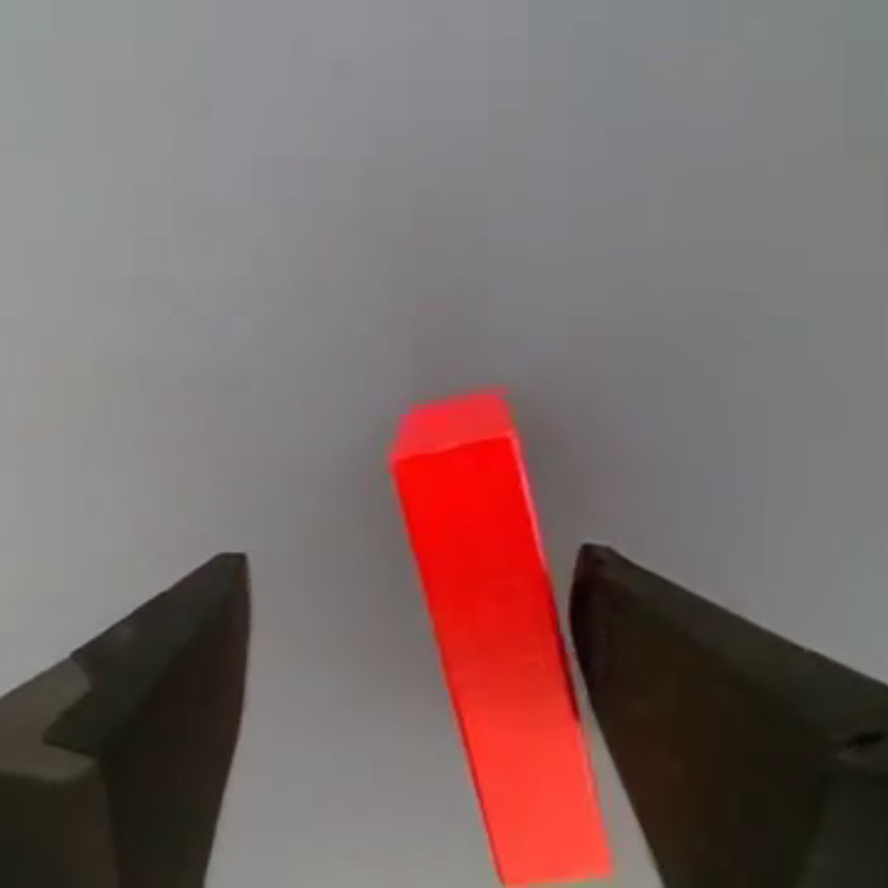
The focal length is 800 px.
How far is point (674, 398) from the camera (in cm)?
13.0
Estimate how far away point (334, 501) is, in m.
0.14
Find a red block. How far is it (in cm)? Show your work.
Position in the image: (492, 627)
Opposite edges: (440, 657), (558, 630)
Span in the image = sqrt((558 - 440)^2 + (657 - 630)^2) = 121 px
Physical span ≈ 1.5 cm
Depth = focal length * physical span / span in the image = 800 * 1.5 / 121 = 9.9 cm
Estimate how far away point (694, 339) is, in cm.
12.8
